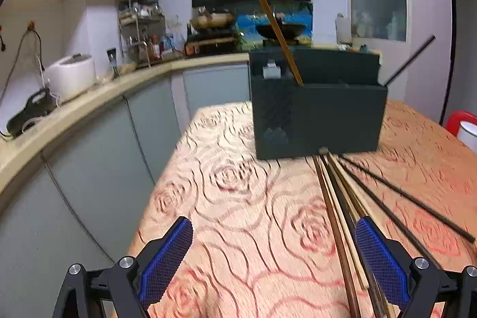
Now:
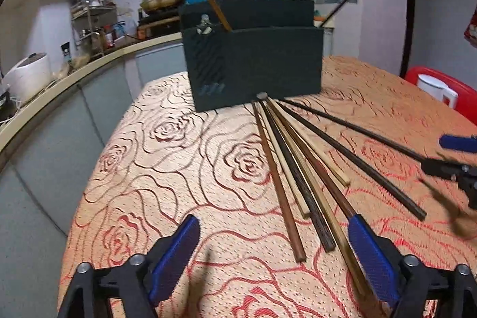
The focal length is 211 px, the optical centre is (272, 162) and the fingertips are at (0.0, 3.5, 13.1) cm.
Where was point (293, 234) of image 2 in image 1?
[353, 304]
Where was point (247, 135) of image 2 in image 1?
[311, 197]
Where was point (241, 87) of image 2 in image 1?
[304, 140]
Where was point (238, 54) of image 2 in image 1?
[306, 108]
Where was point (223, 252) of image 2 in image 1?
[293, 316]
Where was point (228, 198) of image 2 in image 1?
[298, 266]
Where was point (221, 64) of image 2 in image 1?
[288, 117]
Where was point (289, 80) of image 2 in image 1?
[350, 136]
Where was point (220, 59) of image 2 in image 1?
[288, 111]
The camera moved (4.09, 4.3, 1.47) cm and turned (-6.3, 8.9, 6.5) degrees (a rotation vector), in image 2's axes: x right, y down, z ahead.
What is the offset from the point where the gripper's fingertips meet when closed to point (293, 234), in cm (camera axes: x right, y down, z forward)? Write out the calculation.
Match in image 1: (353, 304)
Lens distortion: too large to triangulate
Depth by eye ~ 13.7 cm
Right of the camera ~ 1.4 cm
Down from the camera ~ 4.9 cm
Offset = (right, down, depth) - fingertips = (1.4, 4.9, 13.7) - (0.0, 3.5, 13.1) = (1.4, 1.4, 0.6) cm
Is that point where the fingertips would close? maybe
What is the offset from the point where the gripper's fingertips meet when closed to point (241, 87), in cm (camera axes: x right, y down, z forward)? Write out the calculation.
Match in image 1: (304, 140)
Lens distortion: too large to triangulate
Depth by eye ~ 29.1 cm
Right of the camera ~ -4.5 cm
Down from the camera ~ -10.9 cm
Offset = (right, down, depth) - fingertips = (-4.5, -10.9, 29.1) - (0.0, 3.5, 13.1) = (-4.5, -14.4, 16.0) cm
Is that point where the fingertips would close? no
